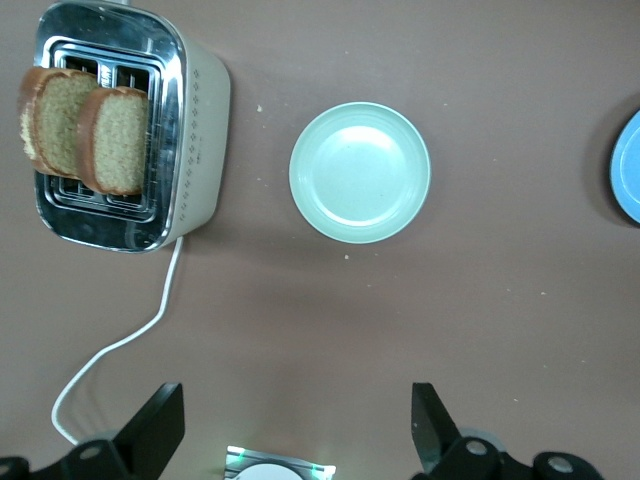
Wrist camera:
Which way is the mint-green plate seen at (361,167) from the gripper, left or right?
The mint-green plate seen at (361,167)? right.
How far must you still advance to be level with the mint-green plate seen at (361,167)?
About 412 millimetres.
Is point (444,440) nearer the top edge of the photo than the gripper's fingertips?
No.
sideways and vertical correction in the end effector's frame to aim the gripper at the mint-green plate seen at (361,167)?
It's 65 millimetres right and 138 millimetres up.
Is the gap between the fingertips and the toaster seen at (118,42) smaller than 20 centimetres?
no
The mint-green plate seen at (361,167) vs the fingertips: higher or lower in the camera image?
The mint-green plate seen at (361,167) is higher in the camera image.
